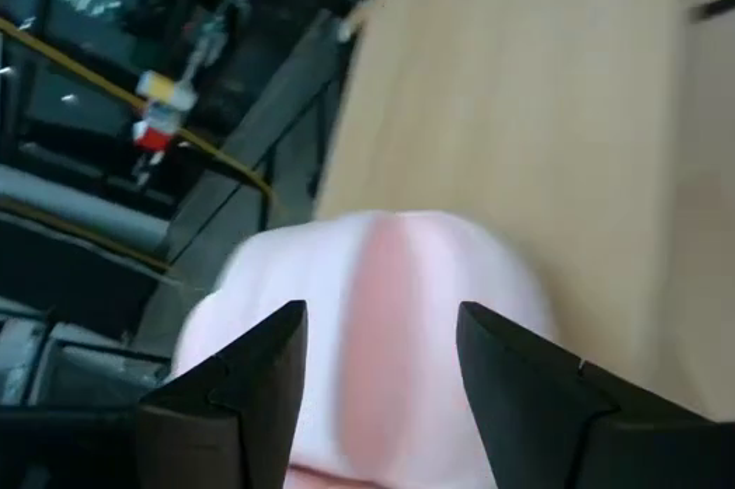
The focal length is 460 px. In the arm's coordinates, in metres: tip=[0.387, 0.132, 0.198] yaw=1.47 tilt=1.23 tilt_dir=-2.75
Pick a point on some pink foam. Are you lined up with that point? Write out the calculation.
Pink foam: pixel (373, 307)
Spot straight below the gripper: (525, 370)
Gap right in the picture: about -0.017 m
Gap up in the picture: about 0.014 m
Picture right, in the arm's axes = (cos(yaw), sin(yaw)) = (cos(1.47), sin(1.47)) = (0.101, 0.995)
Picture up, in the arm's axes = (-sin(yaw), cos(yaw)) = (-0.995, 0.101)
Move = gap right * picture right + gap up * picture up = -0.017 * (0.101, 0.995) + 0.014 * (-0.995, 0.101) = (-0.016, -0.016) m
Target = tip + move = (0.387, 0.132) + (-0.016, -0.016) = (0.371, 0.116) m
Length of the move = sqrt((-0.016)^2 + (-0.016)^2) = 0.023 m
Lined up (within 0.02 m)? 0.023 >= 0.02, so no
